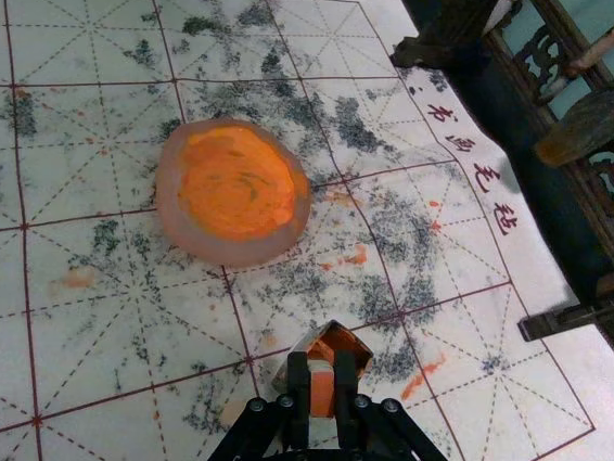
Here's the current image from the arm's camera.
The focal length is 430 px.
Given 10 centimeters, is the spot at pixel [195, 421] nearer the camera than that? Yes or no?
no
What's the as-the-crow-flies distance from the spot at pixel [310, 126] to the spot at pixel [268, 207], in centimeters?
approx. 9 centimeters
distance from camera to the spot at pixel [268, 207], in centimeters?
approx. 26 centimeters
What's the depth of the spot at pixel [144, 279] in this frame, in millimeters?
approx. 229 millimeters
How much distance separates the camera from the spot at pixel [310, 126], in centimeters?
approx. 32 centimeters
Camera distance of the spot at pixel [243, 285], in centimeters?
approx. 24 centimeters
